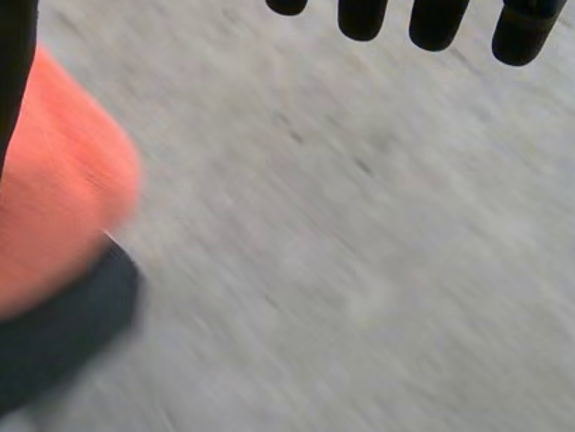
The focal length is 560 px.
> In the actual world, the surface at (x=186, y=140) is how far from the surface at (x=315, y=87), in mm? Just the number.
138
> Tell me the distance from the camera to the surface at (x=333, y=99). [mm] Just the number.
557
> How long would a straight line from the surface at (x=96, y=78) to the surface at (x=453, y=155) be, in mm? Just the number.
365
> distance from camera to the surface at (x=352, y=291), in mm? Just the number.
582
> How far is the surface at (x=96, y=78) from where the picture was taken, in mm? Just the number.
540
